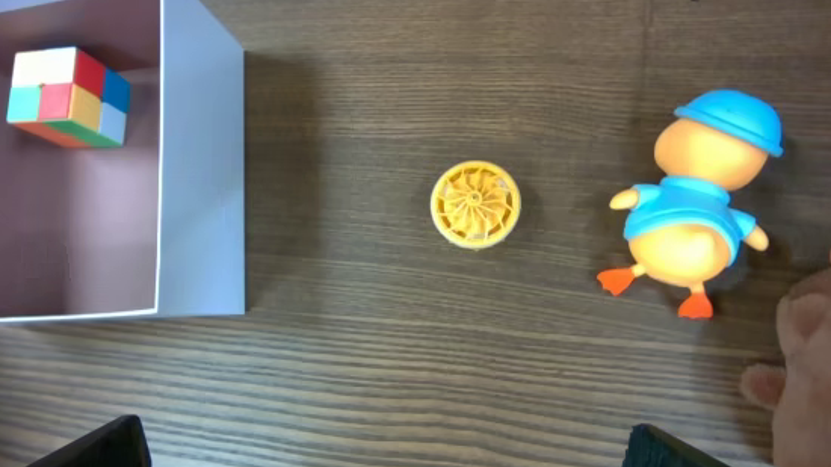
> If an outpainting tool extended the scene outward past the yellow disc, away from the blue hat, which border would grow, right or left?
Left.
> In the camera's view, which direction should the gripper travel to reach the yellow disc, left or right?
Right.
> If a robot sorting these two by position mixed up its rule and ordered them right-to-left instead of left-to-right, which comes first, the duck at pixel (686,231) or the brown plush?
The brown plush.
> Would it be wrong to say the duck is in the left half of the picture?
Yes.
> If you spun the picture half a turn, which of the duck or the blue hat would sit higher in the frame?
The duck.
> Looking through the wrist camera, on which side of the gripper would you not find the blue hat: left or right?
Left.
